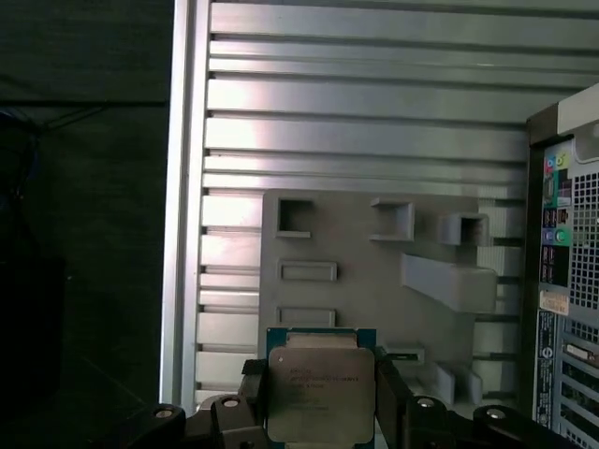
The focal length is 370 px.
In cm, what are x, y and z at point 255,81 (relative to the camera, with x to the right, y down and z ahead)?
(-4.4, -15.1, 38.1)

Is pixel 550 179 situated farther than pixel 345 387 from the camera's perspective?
Yes

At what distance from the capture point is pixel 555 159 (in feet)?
1.138

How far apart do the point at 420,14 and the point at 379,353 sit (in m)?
0.365

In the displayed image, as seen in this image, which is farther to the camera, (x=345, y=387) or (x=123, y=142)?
(x=123, y=142)

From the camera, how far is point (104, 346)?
1.209 meters

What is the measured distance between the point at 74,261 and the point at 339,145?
3.822 ft

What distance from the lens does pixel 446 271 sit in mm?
249

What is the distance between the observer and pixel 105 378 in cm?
120.7

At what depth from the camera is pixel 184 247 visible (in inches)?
15.08

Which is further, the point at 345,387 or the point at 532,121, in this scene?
the point at 532,121

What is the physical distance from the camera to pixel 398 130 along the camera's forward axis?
0.381m

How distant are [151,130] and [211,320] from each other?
1029mm

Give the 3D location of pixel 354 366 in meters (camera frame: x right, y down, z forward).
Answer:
(0.023, 0.055, 0.148)

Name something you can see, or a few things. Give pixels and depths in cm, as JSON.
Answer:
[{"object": "grey fixture plate", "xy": [374, 271], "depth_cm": 37.3}, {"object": "cpu", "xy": [320, 394], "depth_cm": 14.7}]

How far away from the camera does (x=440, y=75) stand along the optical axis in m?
0.381

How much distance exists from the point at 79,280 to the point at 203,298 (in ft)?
3.450

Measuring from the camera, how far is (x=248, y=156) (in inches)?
15.00
